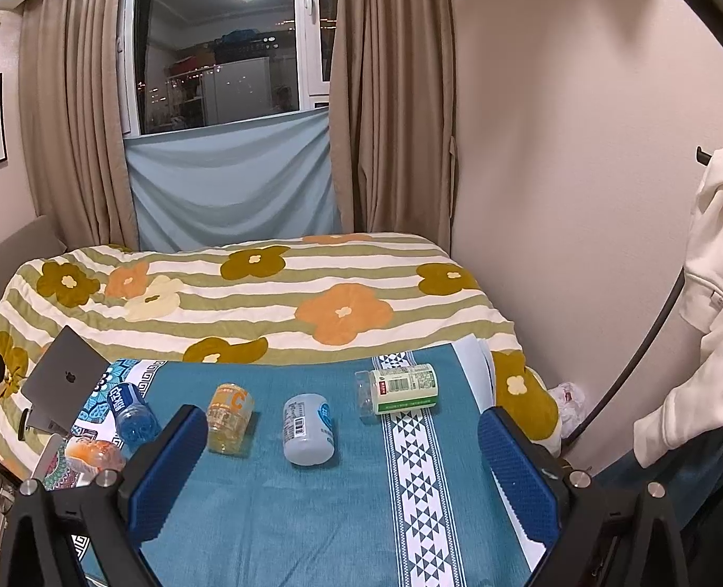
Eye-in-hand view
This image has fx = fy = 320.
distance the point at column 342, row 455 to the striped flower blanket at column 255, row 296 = 29.4 inches.
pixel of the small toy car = Can't see any small toy car.
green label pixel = column 400, row 391
